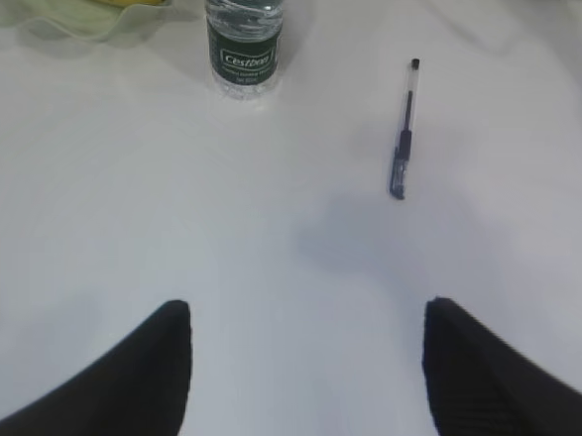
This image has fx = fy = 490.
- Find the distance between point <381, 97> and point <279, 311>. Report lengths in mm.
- 222 mm
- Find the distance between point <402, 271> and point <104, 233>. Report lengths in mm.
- 237 mm
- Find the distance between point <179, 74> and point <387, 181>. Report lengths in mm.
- 210 mm
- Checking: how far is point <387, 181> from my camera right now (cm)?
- 42 cm
